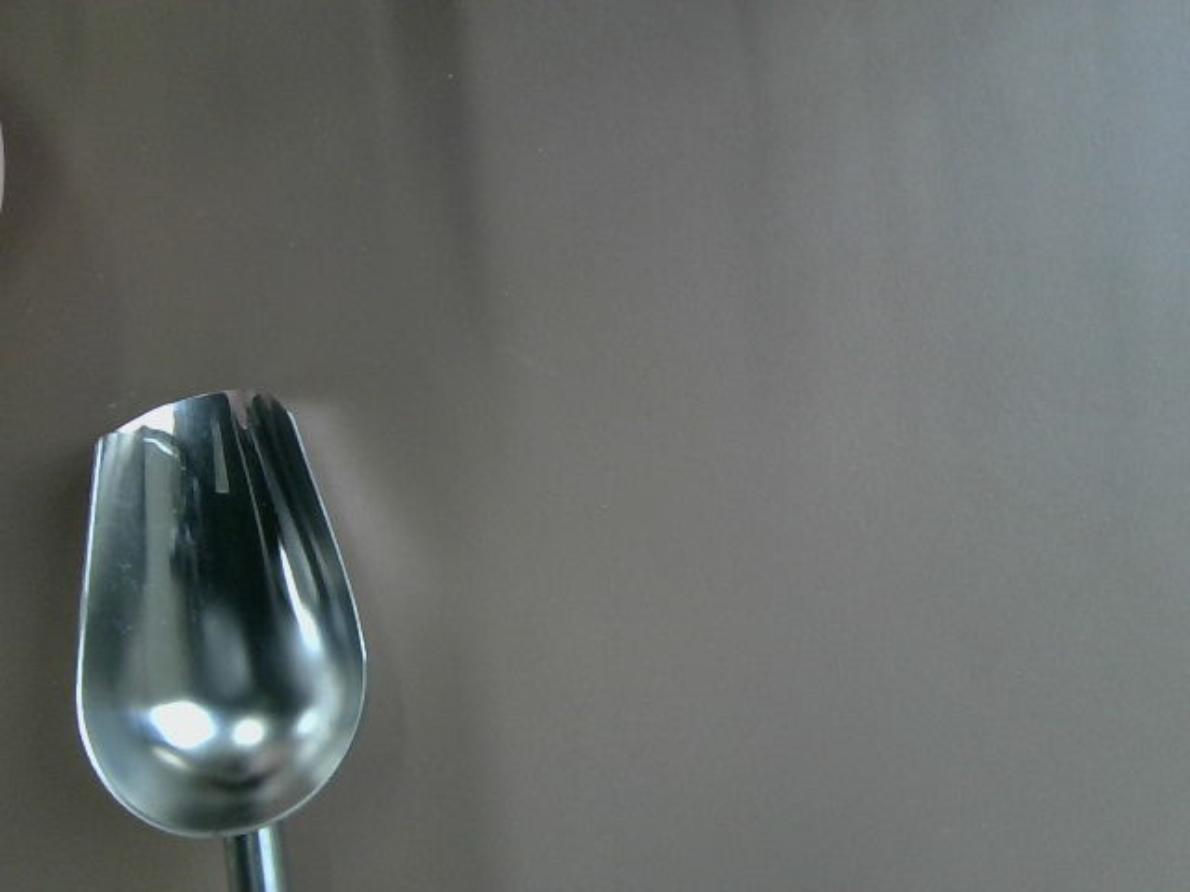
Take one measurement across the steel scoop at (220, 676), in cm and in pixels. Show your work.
Real size ≈ 14.9 cm
Opposite edges: (220, 393), (220, 835)
Apparent size = 835 - 393 = 442 px
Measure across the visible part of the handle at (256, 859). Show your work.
Real size ≈ 1.8 cm
Opposite edges: (227, 862), (281, 857)
Apparent size = √((281 - 227)² + (862 - 857)²) = 54 px
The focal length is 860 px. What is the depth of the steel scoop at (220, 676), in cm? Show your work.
Distance from the camera = focal length · real size / apparent size = 860 · 14.9 / 442 = 29.0 cm
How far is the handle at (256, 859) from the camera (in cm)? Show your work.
Distance from the camera = focal length · real size / apparent size = 860 · 1.8 / 54 = 28.7 cm
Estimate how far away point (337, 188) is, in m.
0.308
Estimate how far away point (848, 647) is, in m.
0.317
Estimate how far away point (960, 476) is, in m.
0.312
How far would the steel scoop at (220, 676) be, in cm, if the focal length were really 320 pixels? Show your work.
Distance from the camera = focal length · real size / apparent size = 320 · 14.9 / 442 = 10.8 cm
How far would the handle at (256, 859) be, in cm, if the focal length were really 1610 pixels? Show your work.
Distance from the camera = focal length · real size / apparent size = 1610 · 1.8 / 54 = 53.7 cm
